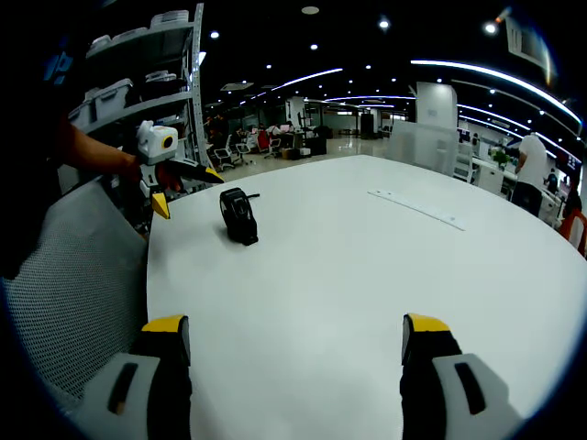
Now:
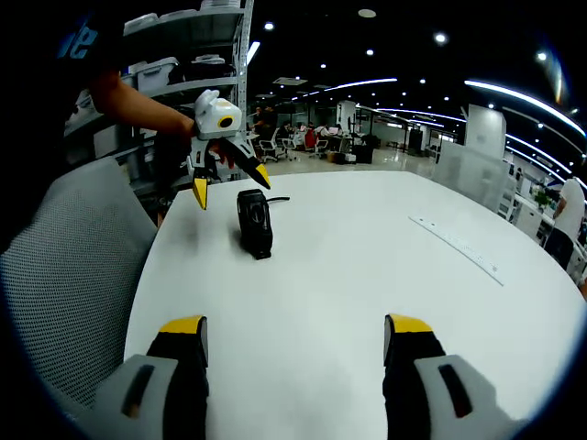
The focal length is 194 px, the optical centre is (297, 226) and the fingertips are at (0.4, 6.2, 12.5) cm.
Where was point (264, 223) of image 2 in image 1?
[248, 214]
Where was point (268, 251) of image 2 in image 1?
[256, 236]
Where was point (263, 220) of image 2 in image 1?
[247, 212]
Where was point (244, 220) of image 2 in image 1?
[230, 215]
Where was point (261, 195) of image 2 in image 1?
[241, 192]
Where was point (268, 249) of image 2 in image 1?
[255, 235]
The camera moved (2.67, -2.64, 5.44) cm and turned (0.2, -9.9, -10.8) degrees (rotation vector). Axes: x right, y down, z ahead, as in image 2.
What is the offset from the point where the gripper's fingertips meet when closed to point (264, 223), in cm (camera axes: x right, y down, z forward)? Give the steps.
In image 1: (248, 214)
Lens distortion: small
With the camera's turn undone = (248, 214) rotated by (-0.2, 9.9, 10.8) degrees = (285, 209)
Parallax in x = 285 - 264 = 21 px
Pixels from centre = 285 - 297 = -12 px
Depth = (focal length × move right - pixels from centre × move ahead) / parallax = (194 × 2.67 - (-12) × 5.44) / 21 = (517.98 - (-65.28)) / 21 = 583.26 / 21 = 27.8 cm
Right of the camera = (x - centre x) × depth / focal length = (264 - 297) × 27.8 / 194 = -4.7 cm
Down from the camera = (y - centre y) × depth / focal length = (223 - 226) × 27.8 / 194 = -0.4 cm
Offset = (right, down, depth) - fingertips = (-4.7, -0.4, 27.8) - (0.4, 6.2, 12.5) = (-5.1, -6.6, 15.3) cm
Would closing now pinch that exact spot? no
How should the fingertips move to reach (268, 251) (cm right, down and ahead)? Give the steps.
In image 1: (256, 236)
Lens distortion: too large to triangulate
Depth by eye ≈ 29.2 cm
Right of the camera = (x - centre x) × depth / focal length = (268 - 297) × 29.2 / 194 = -4.4 cm
Down from the camera = (y - centre y) × depth / focal length = (251 - 226) × 29.2 / 194 = 3.8 cm
Offset = (right, down, depth) - fingertips = (-4.4, 3.8, 29.2) - (0.4, 6.2, 12.5) = (-4.8, -2.4, 16.7) cm
Would closing now pinch that exact spot? no
